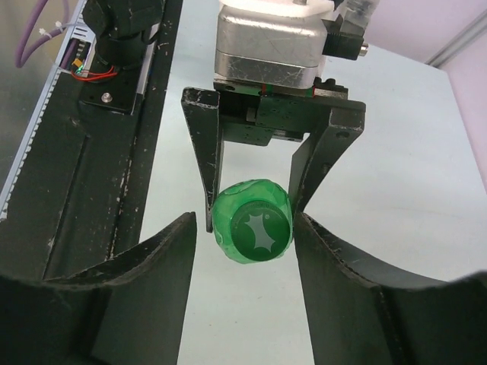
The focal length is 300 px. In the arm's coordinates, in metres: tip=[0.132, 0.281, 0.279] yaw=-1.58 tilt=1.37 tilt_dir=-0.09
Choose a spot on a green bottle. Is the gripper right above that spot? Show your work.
Green bottle: pixel (251, 213)
Spot straight below the gripper: (244, 217)
Gap right in the image ≈ 0.002 m
Gap up in the image ≈ 0.002 m
Image right, in the arm's axes = (cos(yaw), sin(yaw)) = (cos(-1.58), sin(-1.58)) = (-0.009, -1.000)
Image up, in the arm's axes = (-sin(yaw), cos(yaw)) = (1.000, -0.009)
Move = gap right × image right + gap up × image up = 0.002 × (-0.009, -1.000) + 0.002 × (1.000, -0.009) = (0.002, -0.002) m
New position = tip + move = (0.132, 0.281) + (0.002, -0.002) = (0.134, 0.279) m
Distance to move = √(0.002² + (-0.002)²) = 0.003 m
Lined up (within 0.02 m)? 0.003 < 0.02, so yes
